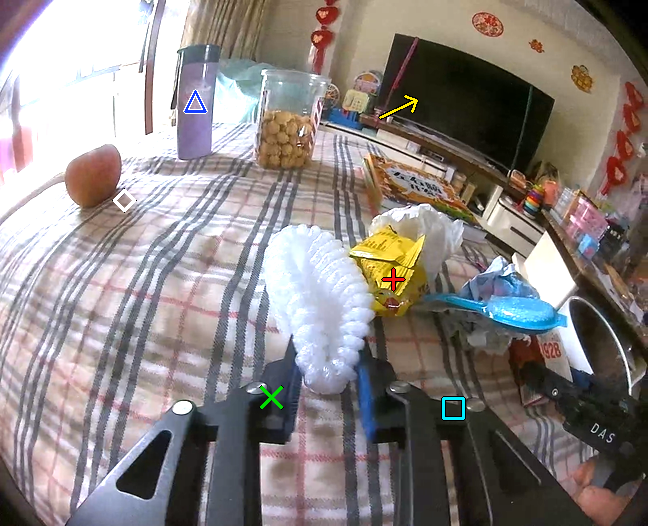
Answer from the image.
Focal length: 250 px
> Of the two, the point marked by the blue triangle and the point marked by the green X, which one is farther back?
point marked by the blue triangle
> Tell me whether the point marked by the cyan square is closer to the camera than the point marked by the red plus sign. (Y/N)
Y
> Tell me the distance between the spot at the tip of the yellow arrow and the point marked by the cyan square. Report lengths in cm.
189
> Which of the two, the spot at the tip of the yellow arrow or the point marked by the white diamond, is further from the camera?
spot at the tip of the yellow arrow
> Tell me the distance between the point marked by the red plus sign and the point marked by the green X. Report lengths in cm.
8
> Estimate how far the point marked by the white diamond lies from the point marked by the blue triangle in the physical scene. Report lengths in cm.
18
